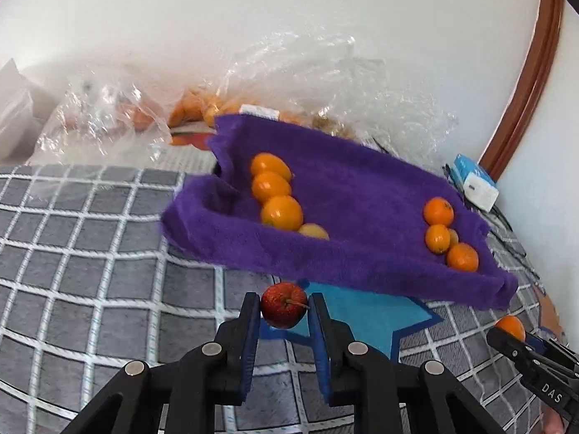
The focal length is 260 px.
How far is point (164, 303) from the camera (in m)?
0.144
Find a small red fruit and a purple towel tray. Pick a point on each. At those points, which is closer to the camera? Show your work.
Small red fruit: at (283, 305), depth ≈ 11.6 cm
Purple towel tray: at (354, 192), depth ≈ 28.9 cm
Depths: 11.6 < 28.9
Closer to the camera: small red fruit
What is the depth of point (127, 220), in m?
0.179
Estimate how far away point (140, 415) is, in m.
0.047
